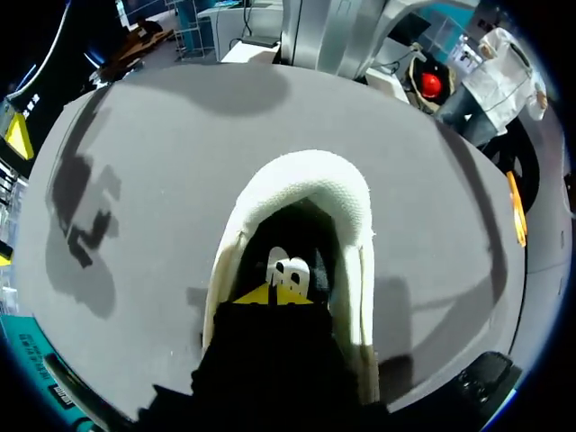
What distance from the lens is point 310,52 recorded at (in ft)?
1.415

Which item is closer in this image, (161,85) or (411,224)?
(411,224)

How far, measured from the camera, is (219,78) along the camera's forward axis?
22.7 centimetres

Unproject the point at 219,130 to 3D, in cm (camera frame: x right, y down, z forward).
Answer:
(-7.3, -9.8, 19.7)

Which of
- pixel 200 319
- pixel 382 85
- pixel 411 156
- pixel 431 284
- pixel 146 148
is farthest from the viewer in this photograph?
pixel 382 85

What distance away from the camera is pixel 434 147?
0.744 feet

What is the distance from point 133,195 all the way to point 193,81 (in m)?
0.202

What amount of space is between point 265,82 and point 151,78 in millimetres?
237

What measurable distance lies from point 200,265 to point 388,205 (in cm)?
20.1

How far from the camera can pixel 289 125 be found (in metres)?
0.206

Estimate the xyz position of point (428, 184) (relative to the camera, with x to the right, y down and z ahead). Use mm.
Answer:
(202, -43, 203)

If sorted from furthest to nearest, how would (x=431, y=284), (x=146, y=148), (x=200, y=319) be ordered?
(x=146, y=148)
(x=431, y=284)
(x=200, y=319)

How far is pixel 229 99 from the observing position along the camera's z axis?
214mm

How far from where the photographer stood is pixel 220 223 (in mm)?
168

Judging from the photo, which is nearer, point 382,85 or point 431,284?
point 431,284

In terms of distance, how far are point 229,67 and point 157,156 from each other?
0.193 m

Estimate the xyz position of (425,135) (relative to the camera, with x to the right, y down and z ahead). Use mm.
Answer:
(240, -134, 232)

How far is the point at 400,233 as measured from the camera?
17.9 cm

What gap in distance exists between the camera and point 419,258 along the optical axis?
0.172 m

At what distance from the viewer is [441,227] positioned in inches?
7.33

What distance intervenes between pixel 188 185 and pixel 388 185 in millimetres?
218

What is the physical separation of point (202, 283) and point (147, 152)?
0.563ft

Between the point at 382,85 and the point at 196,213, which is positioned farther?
the point at 382,85
